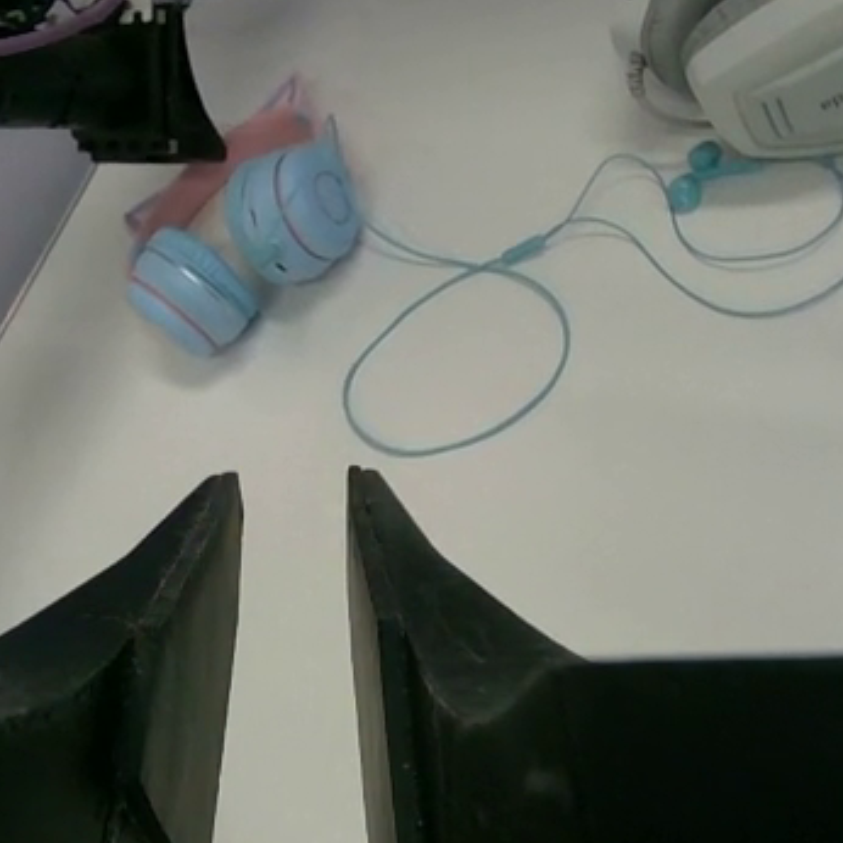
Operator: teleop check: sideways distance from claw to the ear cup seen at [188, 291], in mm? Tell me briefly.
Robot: For the ear cup seen at [188, 291]: 74 mm left.
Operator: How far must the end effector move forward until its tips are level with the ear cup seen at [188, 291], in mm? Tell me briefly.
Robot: Around 320 mm to go.
